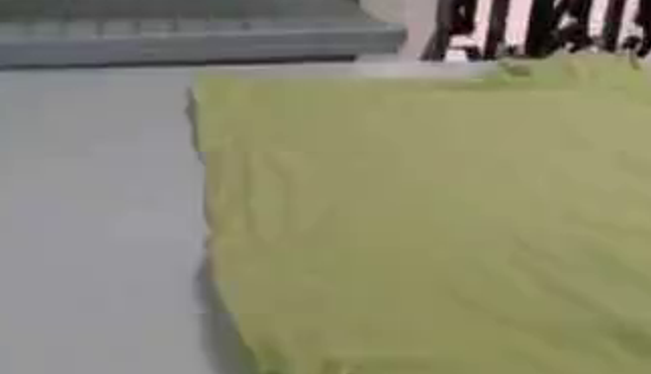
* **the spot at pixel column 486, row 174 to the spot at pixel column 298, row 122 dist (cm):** 14.1
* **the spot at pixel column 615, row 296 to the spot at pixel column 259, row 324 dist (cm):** 15.5
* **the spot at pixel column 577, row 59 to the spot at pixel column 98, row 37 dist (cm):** 67.6
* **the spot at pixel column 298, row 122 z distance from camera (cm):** 48.1
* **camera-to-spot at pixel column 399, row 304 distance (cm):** 27.6
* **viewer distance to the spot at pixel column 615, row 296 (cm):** 29.4
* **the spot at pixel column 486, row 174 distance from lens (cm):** 41.1
